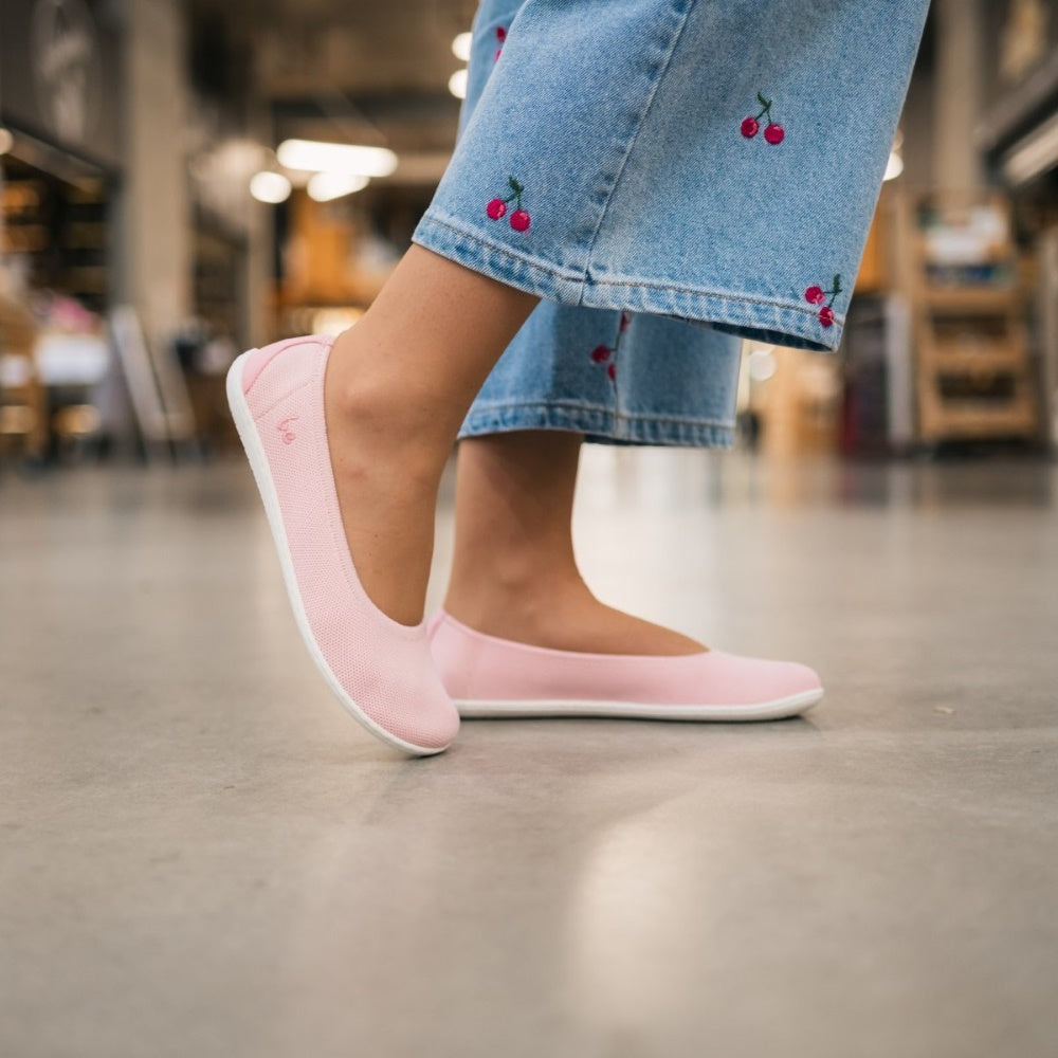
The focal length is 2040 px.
Question: Can you tell how far the knitted pink flat at pixel (x=323, y=557) is from the camera? Use a full sentence.
Answer: The depth of the knitted pink flat at pixel (x=323, y=557) is 1105 mm.

Question: From where this photo was taken, how far away is the white sole at pixel (x=289, y=565)? Use a full sentence.
Answer: Seen from the camera, the white sole at pixel (x=289, y=565) lies at a depth of 1110 mm.

Question: How long is the knitted pink flat at pixel (x=323, y=557) physically? Use a full sentence.
Answer: The maximum extent of the knitted pink flat at pixel (x=323, y=557) is roughly 236 mm.

